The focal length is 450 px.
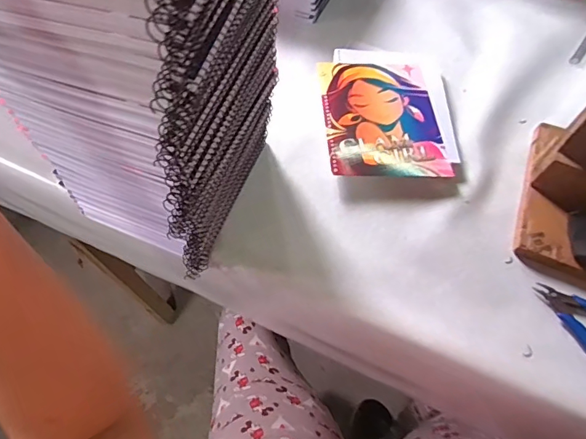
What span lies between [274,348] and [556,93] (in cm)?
53.9

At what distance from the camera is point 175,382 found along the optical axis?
125.3 centimetres

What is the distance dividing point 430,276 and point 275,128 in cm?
26.6

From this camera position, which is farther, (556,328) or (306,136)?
(306,136)

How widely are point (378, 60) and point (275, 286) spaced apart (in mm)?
371

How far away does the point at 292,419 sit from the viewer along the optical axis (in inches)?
22.39

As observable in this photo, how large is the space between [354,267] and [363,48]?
361 millimetres

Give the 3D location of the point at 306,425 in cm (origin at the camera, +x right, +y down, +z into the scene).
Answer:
(1.4, 25.4, 57.0)

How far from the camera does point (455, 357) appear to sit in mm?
475

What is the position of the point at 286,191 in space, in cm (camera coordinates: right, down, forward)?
(-1.0, -3.5, 54.8)

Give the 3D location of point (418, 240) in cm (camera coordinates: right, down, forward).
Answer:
(13.9, 2.3, 53.7)

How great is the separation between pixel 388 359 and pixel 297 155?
26.4 cm

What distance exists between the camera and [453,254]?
53.3 cm

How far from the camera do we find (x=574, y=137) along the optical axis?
51.1cm

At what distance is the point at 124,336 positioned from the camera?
3.869 feet

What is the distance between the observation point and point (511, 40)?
73.7 cm

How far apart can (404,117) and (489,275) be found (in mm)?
219

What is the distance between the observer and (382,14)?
2.415 ft

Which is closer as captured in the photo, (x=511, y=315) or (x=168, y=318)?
(x=511, y=315)

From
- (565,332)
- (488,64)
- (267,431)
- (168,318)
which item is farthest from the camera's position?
(168,318)

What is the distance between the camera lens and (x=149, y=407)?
3.740ft

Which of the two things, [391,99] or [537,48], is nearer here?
[391,99]

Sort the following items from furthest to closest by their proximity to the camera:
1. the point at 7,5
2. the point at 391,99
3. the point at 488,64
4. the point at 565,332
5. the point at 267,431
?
the point at 488,64, the point at 391,99, the point at 267,431, the point at 565,332, the point at 7,5
